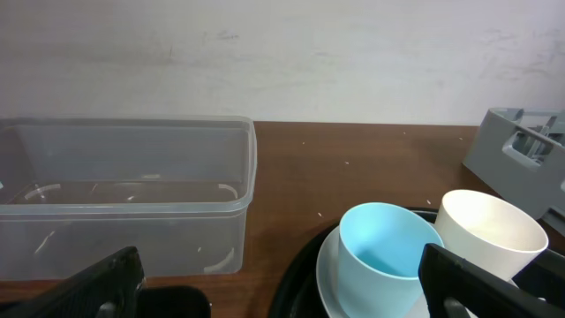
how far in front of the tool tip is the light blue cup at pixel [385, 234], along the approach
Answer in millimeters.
128 mm
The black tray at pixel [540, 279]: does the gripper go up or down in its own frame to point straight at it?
down
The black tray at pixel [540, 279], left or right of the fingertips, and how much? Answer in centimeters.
27 cm to the right
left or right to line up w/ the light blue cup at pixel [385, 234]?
right
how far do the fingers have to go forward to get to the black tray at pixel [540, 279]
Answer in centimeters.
14 cm
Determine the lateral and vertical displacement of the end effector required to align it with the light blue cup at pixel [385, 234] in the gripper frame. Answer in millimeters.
91 mm to the right and 99 mm down
